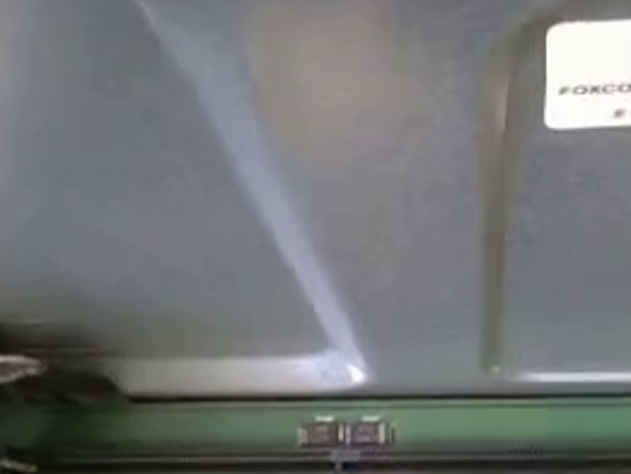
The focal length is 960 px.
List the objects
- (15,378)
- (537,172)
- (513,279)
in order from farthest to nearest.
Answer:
(15,378), (513,279), (537,172)

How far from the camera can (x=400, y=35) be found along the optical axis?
0.072 meters

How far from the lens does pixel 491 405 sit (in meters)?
0.174

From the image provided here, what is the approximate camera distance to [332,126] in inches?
3.41

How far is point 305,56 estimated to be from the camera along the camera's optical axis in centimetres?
7.6

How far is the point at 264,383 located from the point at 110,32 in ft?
0.371

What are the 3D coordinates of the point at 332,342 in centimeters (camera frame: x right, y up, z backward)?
(0.3, -1.7, -15.7)

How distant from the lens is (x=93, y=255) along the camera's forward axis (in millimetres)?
131

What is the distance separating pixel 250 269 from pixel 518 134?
54 millimetres

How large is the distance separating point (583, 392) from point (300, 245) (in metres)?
0.080

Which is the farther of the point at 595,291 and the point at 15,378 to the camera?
the point at 15,378

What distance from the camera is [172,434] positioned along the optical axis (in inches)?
7.23

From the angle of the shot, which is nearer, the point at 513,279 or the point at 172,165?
the point at 172,165

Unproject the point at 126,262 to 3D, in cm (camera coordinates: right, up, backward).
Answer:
(-2.5, -0.4, -13.2)

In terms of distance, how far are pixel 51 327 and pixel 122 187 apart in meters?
0.061

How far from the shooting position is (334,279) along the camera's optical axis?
12.6 cm

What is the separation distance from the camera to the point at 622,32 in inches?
2.76

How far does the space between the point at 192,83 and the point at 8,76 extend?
0.017 meters

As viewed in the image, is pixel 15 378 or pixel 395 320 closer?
pixel 395 320

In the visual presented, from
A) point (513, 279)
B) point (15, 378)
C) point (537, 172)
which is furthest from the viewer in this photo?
point (15, 378)

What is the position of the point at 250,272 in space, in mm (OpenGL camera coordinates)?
(-9, -5, -131)

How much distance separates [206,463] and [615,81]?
0.413 ft

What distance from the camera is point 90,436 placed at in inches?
7.33
